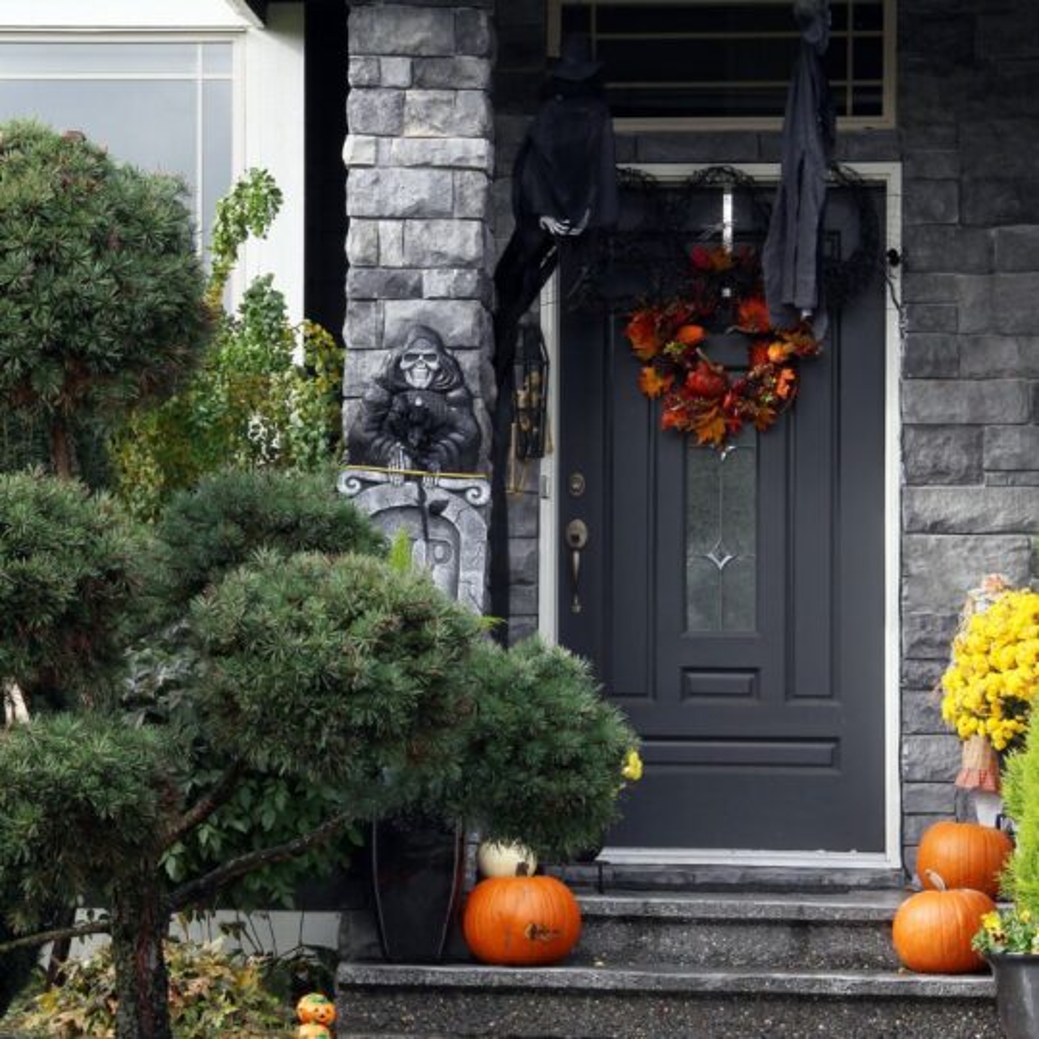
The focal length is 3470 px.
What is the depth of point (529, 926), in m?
10.06
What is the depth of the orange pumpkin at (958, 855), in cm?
1052.9
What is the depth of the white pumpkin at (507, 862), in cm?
1055.3
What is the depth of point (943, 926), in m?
9.96
